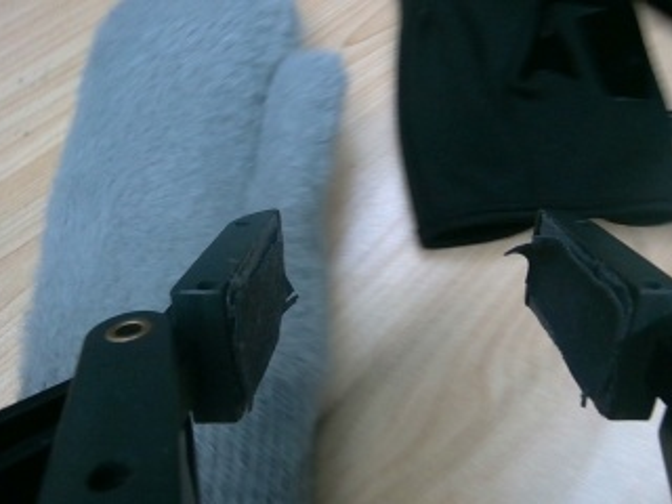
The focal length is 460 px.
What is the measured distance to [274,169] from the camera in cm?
16.2

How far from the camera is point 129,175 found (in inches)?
6.83

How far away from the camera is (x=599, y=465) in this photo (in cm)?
12.5

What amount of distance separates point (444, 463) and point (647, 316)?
0.278 feet

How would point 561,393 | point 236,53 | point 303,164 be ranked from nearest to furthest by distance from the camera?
point 561,393 < point 303,164 < point 236,53

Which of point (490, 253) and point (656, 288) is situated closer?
point (656, 288)

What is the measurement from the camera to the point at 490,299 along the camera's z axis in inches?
5.82

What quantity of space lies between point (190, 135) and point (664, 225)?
6.85 inches

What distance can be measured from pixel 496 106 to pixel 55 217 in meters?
0.17

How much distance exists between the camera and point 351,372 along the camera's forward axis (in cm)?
14.6

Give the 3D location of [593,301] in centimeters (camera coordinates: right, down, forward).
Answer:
(4.7, 0.9, 7.8)

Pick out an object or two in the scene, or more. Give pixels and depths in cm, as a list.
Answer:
- mitten (175, 179): 17.0 cm
- black glove (536, 116): 15.4 cm

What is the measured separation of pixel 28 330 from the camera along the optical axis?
0.16 meters

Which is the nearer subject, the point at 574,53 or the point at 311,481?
the point at 311,481

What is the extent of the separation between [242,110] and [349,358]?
101 mm

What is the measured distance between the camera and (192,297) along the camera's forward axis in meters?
0.07

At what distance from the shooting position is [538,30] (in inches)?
6.65

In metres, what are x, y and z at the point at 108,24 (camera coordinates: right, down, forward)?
(-0.098, -0.098, 0.205)
